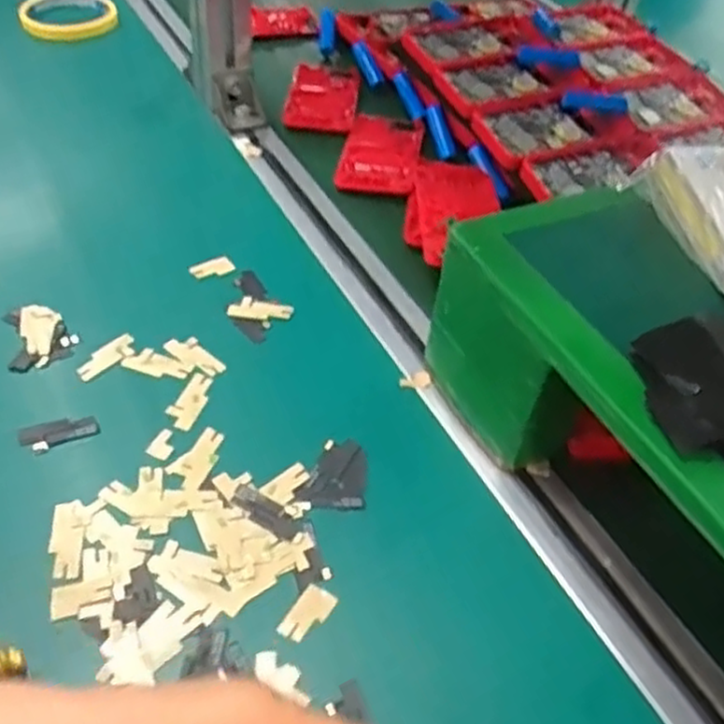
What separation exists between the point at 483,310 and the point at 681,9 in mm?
1232

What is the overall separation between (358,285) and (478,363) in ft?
0.430

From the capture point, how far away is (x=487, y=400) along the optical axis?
0.402 meters

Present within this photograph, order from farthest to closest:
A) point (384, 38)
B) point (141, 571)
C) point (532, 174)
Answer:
point (384, 38)
point (532, 174)
point (141, 571)

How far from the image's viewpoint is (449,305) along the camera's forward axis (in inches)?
16.21

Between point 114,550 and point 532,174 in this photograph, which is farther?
point 532,174

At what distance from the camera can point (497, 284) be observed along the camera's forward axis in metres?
0.371

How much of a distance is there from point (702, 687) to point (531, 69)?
0.493m

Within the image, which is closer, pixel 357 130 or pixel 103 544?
pixel 103 544

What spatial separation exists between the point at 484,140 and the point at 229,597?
39.4 centimetres

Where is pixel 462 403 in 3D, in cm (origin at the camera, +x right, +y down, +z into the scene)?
(5.7, 2.3, 42.3)

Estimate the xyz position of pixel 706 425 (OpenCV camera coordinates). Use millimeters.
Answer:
(133, 24, 289)

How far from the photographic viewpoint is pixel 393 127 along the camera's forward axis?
64.4 cm

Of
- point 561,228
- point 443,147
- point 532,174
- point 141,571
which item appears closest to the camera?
point 141,571

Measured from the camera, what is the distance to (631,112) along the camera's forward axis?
613mm

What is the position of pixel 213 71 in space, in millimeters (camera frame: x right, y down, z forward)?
(-123, -240, 618)

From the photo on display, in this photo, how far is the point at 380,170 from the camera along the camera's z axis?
59.0 centimetres

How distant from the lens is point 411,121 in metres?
0.647

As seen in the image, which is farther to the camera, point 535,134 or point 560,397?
point 535,134

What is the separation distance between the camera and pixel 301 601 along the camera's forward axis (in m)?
0.349

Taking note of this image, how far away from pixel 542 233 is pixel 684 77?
39.6cm

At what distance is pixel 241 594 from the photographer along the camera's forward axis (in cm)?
35.0

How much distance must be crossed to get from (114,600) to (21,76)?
0.734 metres
